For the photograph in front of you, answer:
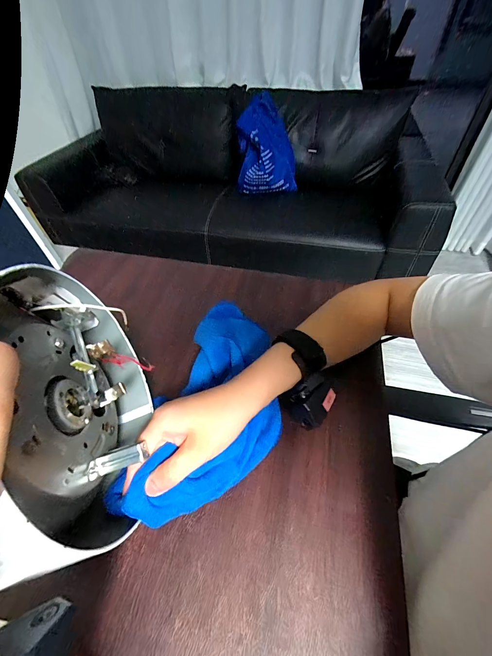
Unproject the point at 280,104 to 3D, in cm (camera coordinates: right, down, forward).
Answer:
(17.5, -112.7, 140.2)

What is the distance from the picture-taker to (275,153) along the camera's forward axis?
1231 millimetres

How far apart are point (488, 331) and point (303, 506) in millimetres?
232

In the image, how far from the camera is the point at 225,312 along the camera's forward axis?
0.384 m

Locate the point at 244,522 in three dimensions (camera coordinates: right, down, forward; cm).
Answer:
(-0.2, 18.9, 27.1)

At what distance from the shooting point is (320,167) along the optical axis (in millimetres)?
1484

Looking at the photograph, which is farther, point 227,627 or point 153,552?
point 153,552

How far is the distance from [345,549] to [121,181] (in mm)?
1677

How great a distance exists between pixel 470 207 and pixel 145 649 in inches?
90.57

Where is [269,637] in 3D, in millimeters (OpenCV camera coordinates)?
(19, 248, 223)

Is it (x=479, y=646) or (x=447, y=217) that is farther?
(x=447, y=217)

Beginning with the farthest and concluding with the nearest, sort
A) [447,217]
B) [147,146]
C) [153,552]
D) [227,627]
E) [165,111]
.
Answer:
1. [147,146]
2. [165,111]
3. [447,217]
4. [153,552]
5. [227,627]

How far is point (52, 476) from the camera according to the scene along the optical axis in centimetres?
18.2

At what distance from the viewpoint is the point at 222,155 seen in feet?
4.231

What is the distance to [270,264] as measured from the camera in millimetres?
1502

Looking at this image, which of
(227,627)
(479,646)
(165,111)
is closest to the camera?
(479,646)

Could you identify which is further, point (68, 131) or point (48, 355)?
point (68, 131)

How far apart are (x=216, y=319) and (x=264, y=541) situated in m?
0.248

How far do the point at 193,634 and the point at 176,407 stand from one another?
0.593 feet

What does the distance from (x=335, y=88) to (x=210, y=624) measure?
1853 mm

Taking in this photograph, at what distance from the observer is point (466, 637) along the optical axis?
192 millimetres

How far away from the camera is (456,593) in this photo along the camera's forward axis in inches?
8.13

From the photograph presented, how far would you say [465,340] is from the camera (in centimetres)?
24.5
